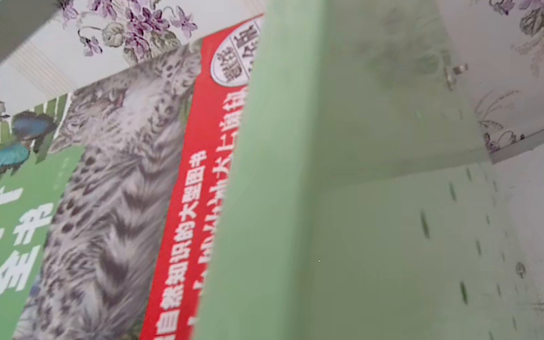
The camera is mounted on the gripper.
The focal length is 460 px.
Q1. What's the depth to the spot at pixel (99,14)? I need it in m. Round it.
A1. 0.44 m

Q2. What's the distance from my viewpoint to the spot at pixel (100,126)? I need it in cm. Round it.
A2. 20 cm

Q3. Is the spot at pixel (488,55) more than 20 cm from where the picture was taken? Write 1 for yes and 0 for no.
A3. 1

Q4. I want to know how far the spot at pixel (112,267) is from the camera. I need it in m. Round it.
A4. 0.14 m

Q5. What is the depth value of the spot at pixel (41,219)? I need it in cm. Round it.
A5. 18 cm

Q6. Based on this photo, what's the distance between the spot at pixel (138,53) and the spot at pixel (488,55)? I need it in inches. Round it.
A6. 13 in

